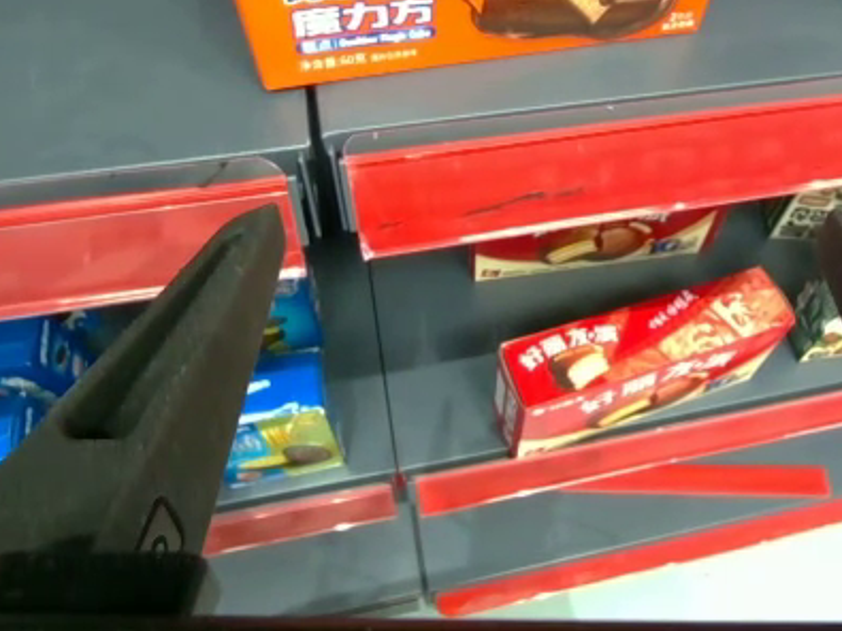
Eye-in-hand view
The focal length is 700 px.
What is the position of the red shelf lip in cm, measured from the camera along the axes x right, y up, z backward?
8.4, 3.6, -27.6
